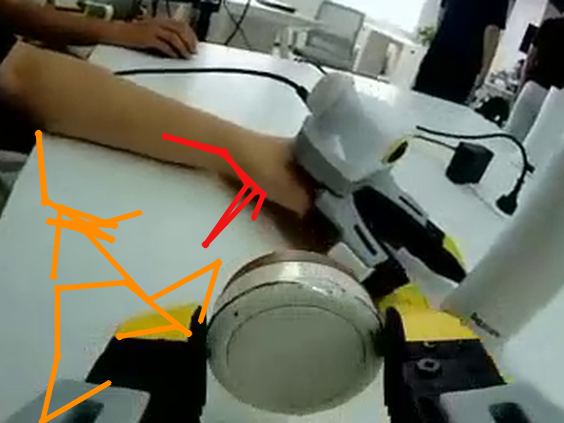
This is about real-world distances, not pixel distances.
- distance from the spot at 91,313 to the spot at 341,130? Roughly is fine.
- 20 cm
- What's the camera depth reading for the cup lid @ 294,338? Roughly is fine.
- 11 cm
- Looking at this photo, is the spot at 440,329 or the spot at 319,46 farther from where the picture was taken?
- The spot at 319,46
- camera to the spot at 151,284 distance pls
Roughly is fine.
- 21 cm
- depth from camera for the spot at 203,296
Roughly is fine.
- 22 cm
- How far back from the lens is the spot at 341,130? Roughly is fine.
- 24 cm
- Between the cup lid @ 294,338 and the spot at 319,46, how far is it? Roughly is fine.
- 316 cm
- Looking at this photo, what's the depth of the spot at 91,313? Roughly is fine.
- 18 cm
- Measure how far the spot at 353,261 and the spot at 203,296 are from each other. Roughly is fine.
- 11 cm
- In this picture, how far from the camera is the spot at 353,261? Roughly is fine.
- 25 cm
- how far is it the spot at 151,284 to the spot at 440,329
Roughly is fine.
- 17 cm
